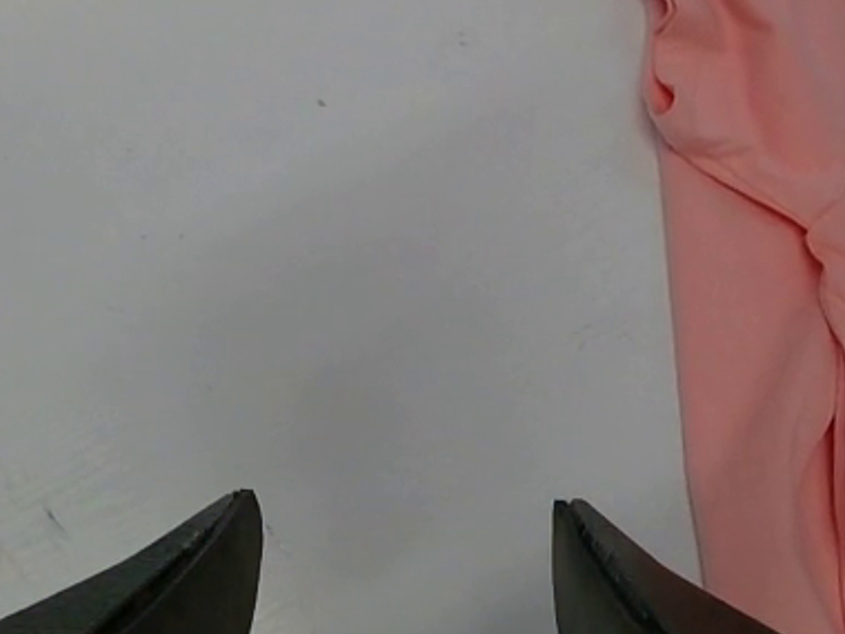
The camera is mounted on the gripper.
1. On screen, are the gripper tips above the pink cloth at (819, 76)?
No
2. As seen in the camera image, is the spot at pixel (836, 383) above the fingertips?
Yes
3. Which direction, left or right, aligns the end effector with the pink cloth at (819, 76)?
Right
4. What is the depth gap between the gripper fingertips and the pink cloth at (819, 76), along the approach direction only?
35.5 cm
